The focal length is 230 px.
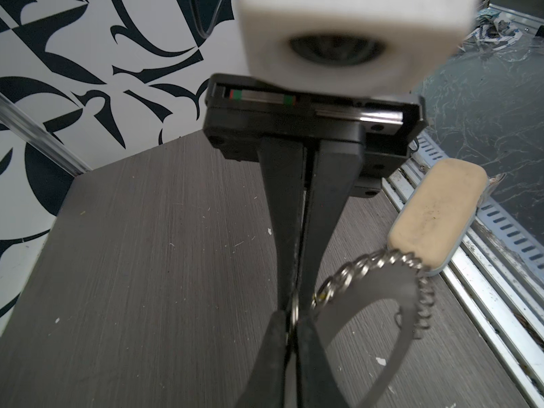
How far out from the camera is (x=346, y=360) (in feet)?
0.89

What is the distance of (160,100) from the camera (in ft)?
2.11

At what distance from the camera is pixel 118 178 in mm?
621

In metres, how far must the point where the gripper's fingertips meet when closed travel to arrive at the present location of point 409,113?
0.10

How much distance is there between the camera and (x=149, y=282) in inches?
16.33

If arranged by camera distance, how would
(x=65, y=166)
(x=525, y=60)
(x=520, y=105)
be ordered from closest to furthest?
1. (x=520, y=105)
2. (x=525, y=60)
3. (x=65, y=166)

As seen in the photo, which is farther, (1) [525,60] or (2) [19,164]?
(2) [19,164]

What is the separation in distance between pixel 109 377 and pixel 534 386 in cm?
50.7

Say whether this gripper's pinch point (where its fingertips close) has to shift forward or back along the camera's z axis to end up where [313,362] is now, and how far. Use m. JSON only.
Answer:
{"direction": "back", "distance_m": 0.029}

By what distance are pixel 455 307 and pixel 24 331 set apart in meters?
0.67

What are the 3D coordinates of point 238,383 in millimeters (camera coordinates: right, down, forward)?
(-39, 206, 293)

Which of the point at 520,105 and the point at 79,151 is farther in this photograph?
the point at 79,151

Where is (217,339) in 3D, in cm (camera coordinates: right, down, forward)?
(-7.3, 17.4, 33.0)

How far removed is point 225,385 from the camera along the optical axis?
0.973 feet

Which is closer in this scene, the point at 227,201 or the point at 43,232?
the point at 227,201

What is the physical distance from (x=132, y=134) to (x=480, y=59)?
3.045 feet

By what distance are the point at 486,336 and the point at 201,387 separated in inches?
13.50

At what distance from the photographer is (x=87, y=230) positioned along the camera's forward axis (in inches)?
21.22

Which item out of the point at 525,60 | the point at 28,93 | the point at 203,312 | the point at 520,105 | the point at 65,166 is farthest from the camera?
the point at 65,166

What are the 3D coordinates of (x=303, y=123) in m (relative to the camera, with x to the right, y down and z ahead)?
(0.014, -0.032, 0.094)

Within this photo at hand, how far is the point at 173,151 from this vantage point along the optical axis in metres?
0.62

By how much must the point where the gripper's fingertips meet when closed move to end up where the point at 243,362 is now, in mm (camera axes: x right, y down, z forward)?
(-42, 143, 208)

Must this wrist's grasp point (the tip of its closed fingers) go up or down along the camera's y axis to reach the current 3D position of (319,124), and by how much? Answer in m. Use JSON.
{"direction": "up", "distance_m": 0.078}

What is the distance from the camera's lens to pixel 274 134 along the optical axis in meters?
0.09

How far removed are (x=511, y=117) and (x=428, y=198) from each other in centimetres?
27.3

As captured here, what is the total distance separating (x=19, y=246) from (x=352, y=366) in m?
0.70

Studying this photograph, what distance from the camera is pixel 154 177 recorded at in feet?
1.91
